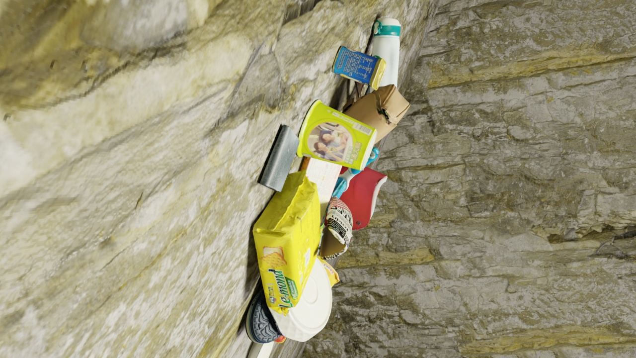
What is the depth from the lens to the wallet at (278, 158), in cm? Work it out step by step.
Edge pixels: (290, 128), (266, 187)
True size across the line of sight ≈ 10.2 cm
Apparent size = √((290 − 266)² + (187 − 128)²) = 64 px
Focal length ≈ 460 px
Distance from the camera = focal length × true size / apparent size = 460 × 10.2 / 64 = 73.3 cm
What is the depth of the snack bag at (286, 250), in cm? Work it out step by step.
Edge pixels: (288, 174), (287, 311)
True size across the line of sight ≈ 25.1 cm
Apparent size = √((288 − 287)² + (311 − 174)²) = 137 px
Distance from the camera = focal length × true size / apparent size = 460 × 25.1 / 137 = 84.3 cm
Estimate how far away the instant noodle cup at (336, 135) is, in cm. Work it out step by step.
Edge pixels: (301, 125), (371, 150)
True size across the line of sight ≈ 13.7 cm
Apparent size = √((371 − 301)² + (150 − 125)²) = 74 px
Distance from the camera = focal length × true size / apparent size = 460 × 13.7 / 74 = 85.2 cm
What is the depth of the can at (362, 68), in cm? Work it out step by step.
Edge pixels: (335, 58), (382, 75)
True size across the line of sight ≈ 9.7 cm
Apparent size = √((382 − 335)² + (75 − 58)²) = 50 px
Distance from the camera = focal length × true size / apparent size = 460 × 9.7 / 50 = 89.2 cm
